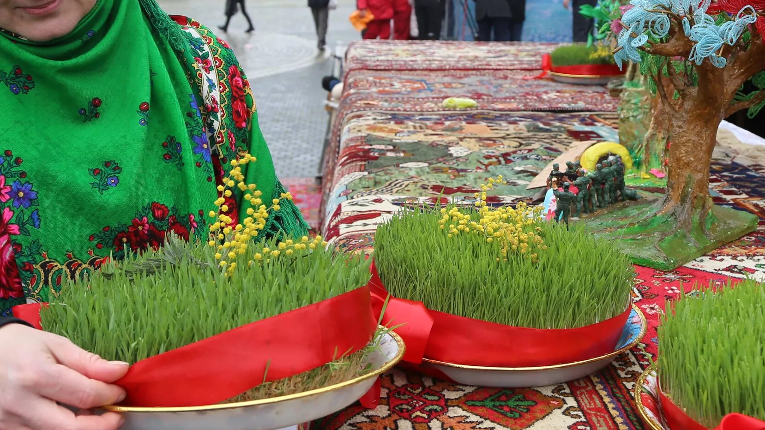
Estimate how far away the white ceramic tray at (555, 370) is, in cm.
149.9
